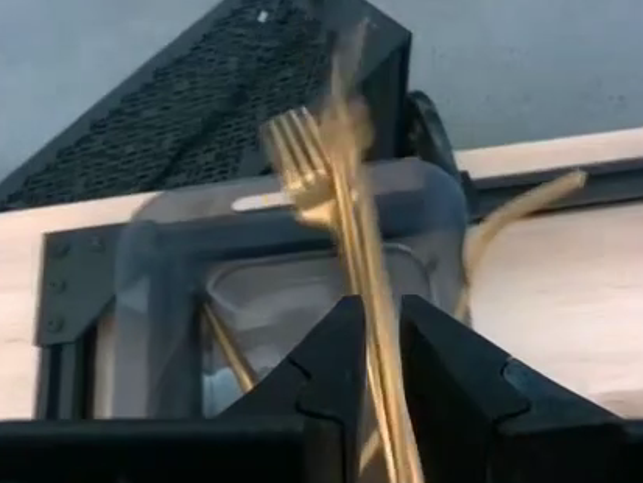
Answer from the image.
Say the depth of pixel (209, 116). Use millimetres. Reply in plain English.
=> Pixel (209, 116) has a depth from the camera of 633 millimetres.
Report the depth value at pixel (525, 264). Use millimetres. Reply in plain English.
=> From the viewpoint of this photo, pixel (525, 264) is 266 millimetres away.
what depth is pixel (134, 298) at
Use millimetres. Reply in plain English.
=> From where the picture was taken, pixel (134, 298) is about 257 millimetres away.
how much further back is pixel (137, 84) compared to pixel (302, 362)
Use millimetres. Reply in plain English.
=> The depth offset of pixel (137, 84) relative to pixel (302, 362) is 587 millimetres.
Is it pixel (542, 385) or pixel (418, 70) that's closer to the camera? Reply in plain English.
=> When pixel (542, 385) and pixel (418, 70) are compared by distance to the camera, the closer is pixel (542, 385).
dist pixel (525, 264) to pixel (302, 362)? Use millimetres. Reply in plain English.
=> Pixel (525, 264) and pixel (302, 362) sit about 222 millimetres from each other.
